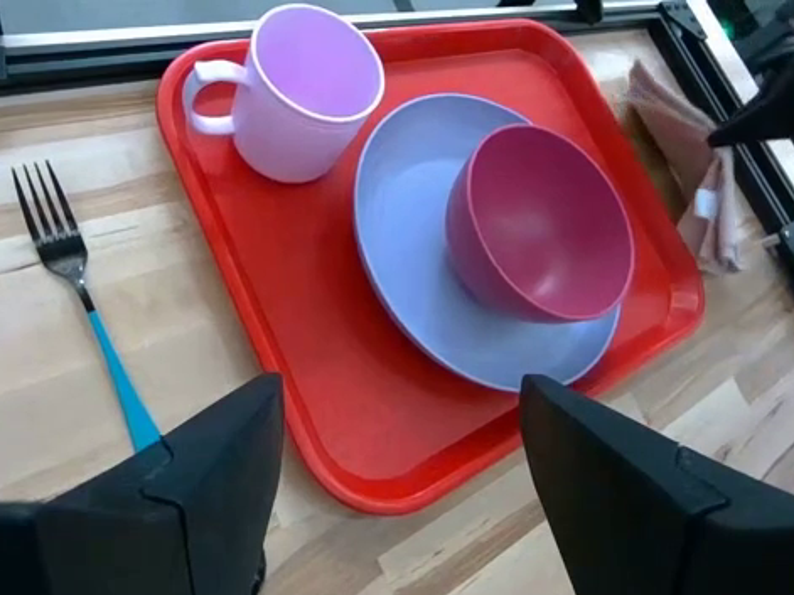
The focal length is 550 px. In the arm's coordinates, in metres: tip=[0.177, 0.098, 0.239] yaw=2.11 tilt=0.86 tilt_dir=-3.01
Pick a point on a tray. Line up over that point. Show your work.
Tray: at (400, 428)
Going straight down, the gripper lands at: (199, 500)
Offset right in the image ≈ 0.130 m
Offset up in the image ≈ 0.052 m
Image right, in the arm's axes = (cos(yaw), sin(yaw)) = (cos(2.11), sin(2.11)) = (-0.513, 0.858)
Image up, in the arm's axes = (-sin(yaw), cos(yaw)) = (-0.858, -0.513)
Move = offset right * image right + offset up * image up = 0.130 * (-0.513, 0.858) + 0.052 * (-0.858, -0.513) = (-0.111, 0.085) m
Goal = tip + move = (0.177, 0.098) + (-0.111, 0.085) = (0.066, 0.183) m
Length of the move = sqrt((-0.111)^2 + 0.085^2) = 0.140 m
Already lined up (within 0.02 m)? 0.140 >= 0.02, so no
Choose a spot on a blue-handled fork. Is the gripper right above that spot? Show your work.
Blue-handled fork: at (51, 228)
Going straight down, the gripper lands at: (199, 500)
Offset right in the image ≈ -0.108 m
Offset up in the image ≈ 0.150 m
Image right, in the arm's axes = (cos(yaw), sin(yaw)) = (cos(2.11), sin(2.11)) = (-0.513, 0.858)
Image up, in the arm's axes = (-sin(yaw), cos(yaw)) = (-0.858, -0.513)
Move = offset right * image right + offset up * image up = -0.108 * (-0.513, 0.858) + 0.150 * (-0.858, -0.513) = (-0.073, -0.170) m
Goal = tip + move = (0.177, 0.098) + (-0.073, -0.170) = (0.104, -0.072) m
Length of the move = sqrt((-0.073)^2 + (-0.170)^2) = 0.185 m
Lined up (within 0.02 m)? 0.185 >= 0.02, so no
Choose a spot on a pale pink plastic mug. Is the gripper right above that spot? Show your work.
Pale pink plastic mug: at (307, 78)
Going straight down, the gripper lands at: (199, 500)
Offset right in the image ≈ 0.030 m
Offset up in the image ≈ 0.277 m
Image right, in the arm's axes = (cos(yaw), sin(yaw)) = (cos(2.11), sin(2.11)) = (-0.513, 0.858)
Image up, in the arm's axes = (-sin(yaw), cos(yaw)) = (-0.858, -0.513)
Move = offset right * image right + offset up * image up = 0.030 * (-0.513, 0.858) + 0.277 * (-0.858, -0.513) = (-0.253, -0.116) m
Goal = tip + move = (0.177, 0.098) + (-0.253, -0.116) = (-0.076, -0.018) m
Length of the move = sqrt((-0.253)^2 + (-0.116)^2) = 0.278 m
Lined up (within 0.02 m)? 0.278 >= 0.02, so no
